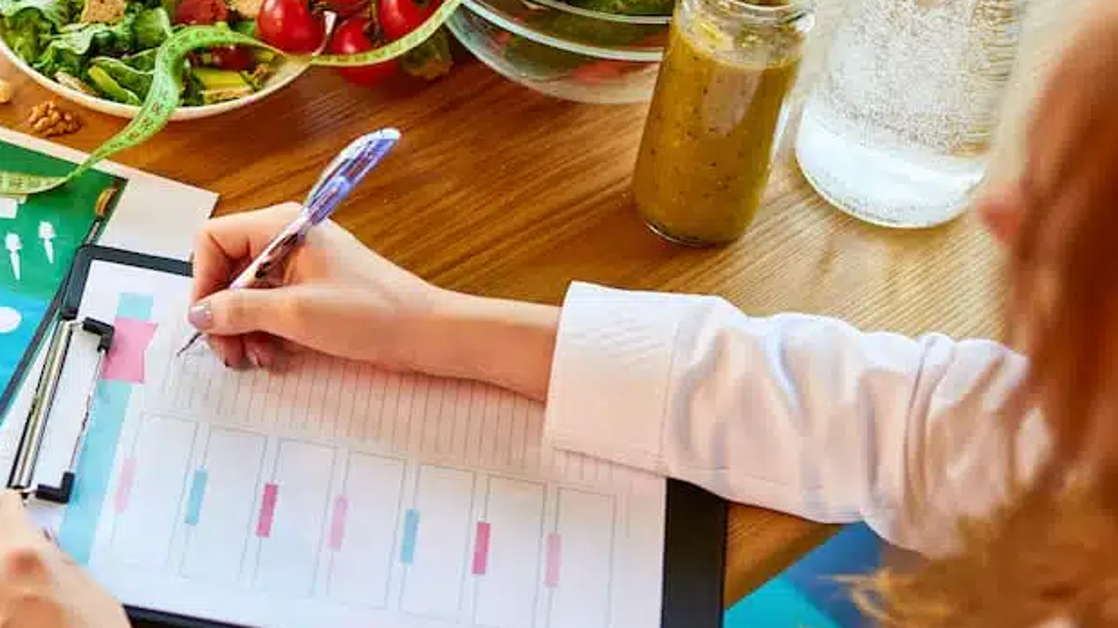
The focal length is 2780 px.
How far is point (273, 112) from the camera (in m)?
1.403
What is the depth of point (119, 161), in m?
1.364
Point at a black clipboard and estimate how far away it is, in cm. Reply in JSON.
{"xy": [680, 598], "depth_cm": 118.0}
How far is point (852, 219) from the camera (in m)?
1.367
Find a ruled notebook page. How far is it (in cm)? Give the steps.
Location: (359, 506)
Edge pixels: (74, 406), (657, 605)
Size in pixels = √((657 - 74)² + (605 - 406)²) = 616 px
True size ≈ 26.5 cm
Distance = focal length × true size / size in pixels = 2780 × 26.5 / 616 = 119.6 cm
